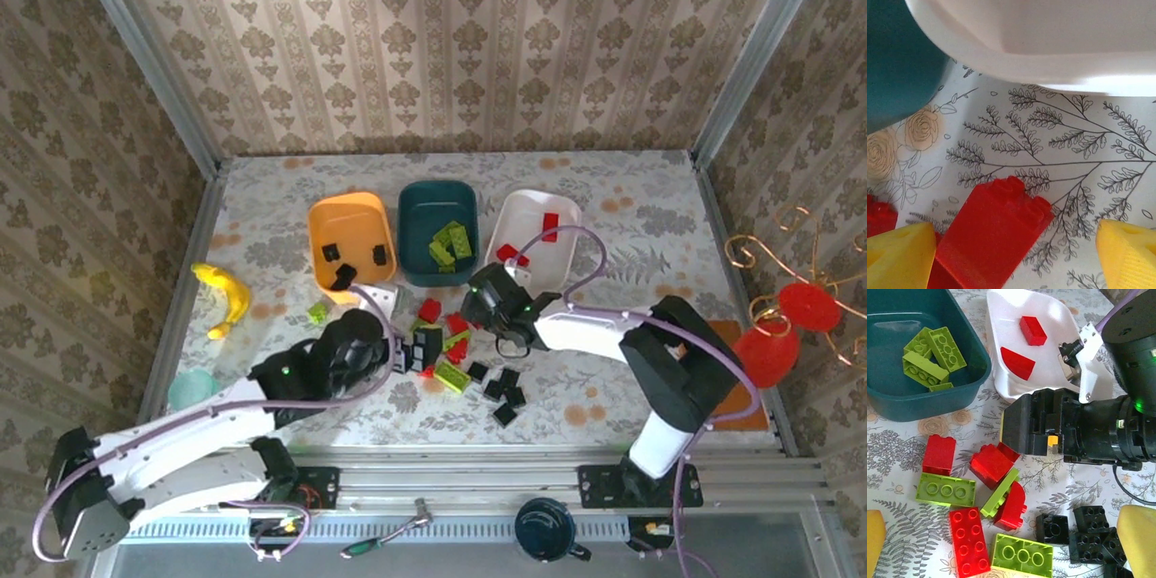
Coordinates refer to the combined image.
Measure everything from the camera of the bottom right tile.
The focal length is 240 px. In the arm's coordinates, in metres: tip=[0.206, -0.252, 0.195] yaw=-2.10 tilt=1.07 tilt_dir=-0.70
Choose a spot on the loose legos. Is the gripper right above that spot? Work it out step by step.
Loose legos: at (965, 542)
Where the gripper would land: (950, 563)
Gap right in the picture ~ 0.010 m
Gap up in the picture ~ 0.016 m
Picture right, in the arm's axes = (cos(yaw), sin(yaw)) = (cos(-2.10), sin(-2.10)) = (-0.505, -0.863)
Picture up, in the arm's axes = (-sin(yaw), cos(yaw)) = (0.863, -0.505)
Move = gap right * picture right + gap up * picture up = 0.010 * (-0.505, -0.863) + 0.016 * (0.863, -0.505) = (0.009, -0.017) m
New position = tip + move = (0.206, -0.252) + (0.009, -0.017) = (0.215, -0.269) m
Length of the move = sqrt(0.009**2 + (-0.017)**2) = 0.019 m
Lined up (within 0.02 m)? 0.019 < 0.02, so yes
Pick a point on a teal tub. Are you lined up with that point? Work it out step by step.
Teal tub: at (867, 337)
Where the gripper would land: (950, 563)
Gap right in the picture ~ -0.159 m
Gap up in the picture ~ 0.302 m
Picture right, in the arm's axes = (cos(yaw), sin(yaw)) = (cos(-2.10), sin(-2.10)) = (-0.505, -0.863)
Picture up, in the arm's axes = (-sin(yaw), cos(yaw)) = (0.863, -0.505)
Move = gap right * picture right + gap up * picture up = -0.159 * (-0.505, -0.863) + 0.302 * (0.863, -0.505) = (0.341, -0.015) m
New position = tip + move = (0.206, -0.252) + (0.341, -0.015) = (0.547, -0.267) m
Length of the move = sqrt(0.341**2 + (-0.015)**2) = 0.341 m
Lined up (within 0.02 m)? 0.341 >= 0.02, so no
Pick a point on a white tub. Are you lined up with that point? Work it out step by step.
White tub: at (1003, 325)
Where the gripper would land: (950, 563)
Gap right in the picture ~ 0.059 m
Gap up in the picture ~ 0.411 m
Picture right, in the arm's axes = (cos(yaw), sin(yaw)) = (cos(-2.10), sin(-2.10)) = (-0.505, -0.863)
Picture up, in the arm's axes = (-sin(yaw), cos(yaw)) = (0.863, -0.505)
Move = gap right * picture right + gap up * picture up = 0.059 * (-0.505, -0.863) + 0.411 * (0.863, -0.505) = (0.325, -0.258) m
New position = tip + move = (0.206, -0.252) + (0.325, -0.258) = (0.531, -0.510) m
Length of the move = sqrt(0.325**2 + (-0.258)**2) = 0.415 m
Lined up (within 0.02 m)? 0.415 >= 0.02, so no
